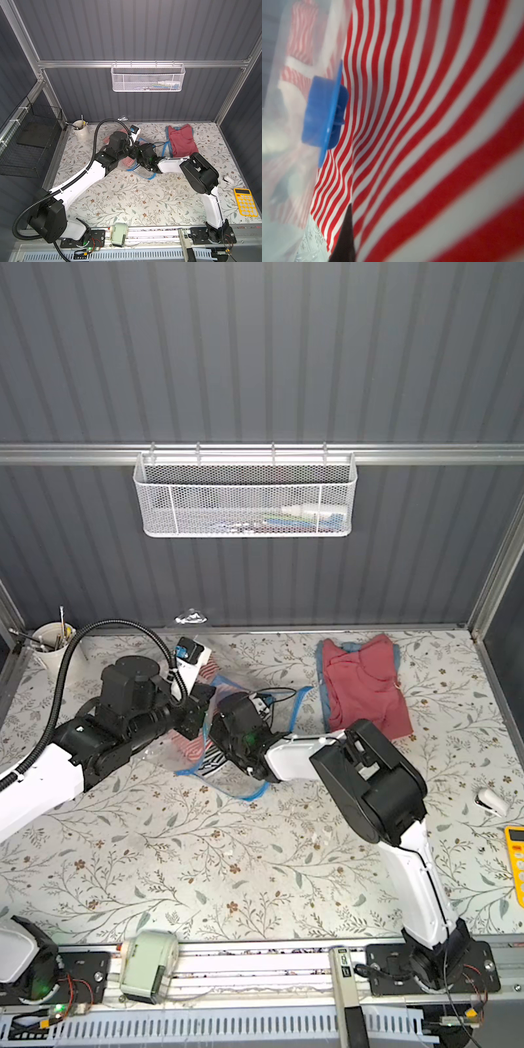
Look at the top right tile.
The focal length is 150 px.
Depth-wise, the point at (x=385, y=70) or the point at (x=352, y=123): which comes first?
Of the point at (x=385, y=70) and the point at (x=352, y=123), the lower depth value goes to the point at (x=385, y=70).
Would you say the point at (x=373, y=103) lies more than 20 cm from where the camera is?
no
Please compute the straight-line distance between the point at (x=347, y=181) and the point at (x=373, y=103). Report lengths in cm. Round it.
The straight-line distance between the point at (x=347, y=181) and the point at (x=373, y=103) is 7 cm.
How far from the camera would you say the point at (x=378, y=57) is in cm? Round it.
Relative to the camera, the point at (x=378, y=57) sits at a depth of 11 cm.
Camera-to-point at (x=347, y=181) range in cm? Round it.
The point at (x=347, y=181) is at a depth of 12 cm.
